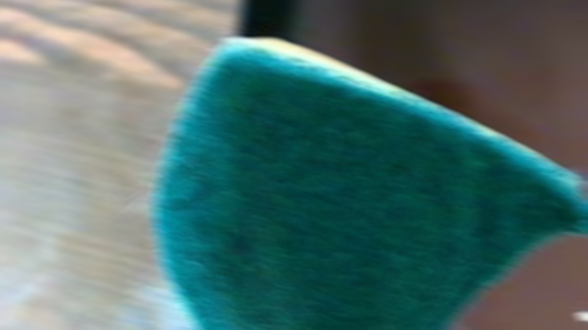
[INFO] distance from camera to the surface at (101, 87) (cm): 22.5
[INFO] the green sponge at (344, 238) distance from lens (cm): 8.8
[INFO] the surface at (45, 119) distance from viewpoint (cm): 23.3
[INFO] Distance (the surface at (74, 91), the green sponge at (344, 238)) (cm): 17.6
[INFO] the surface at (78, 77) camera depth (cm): 22.7
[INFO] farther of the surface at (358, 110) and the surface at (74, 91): surface at (74, 91)
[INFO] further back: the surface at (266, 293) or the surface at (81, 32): surface at (81, 32)
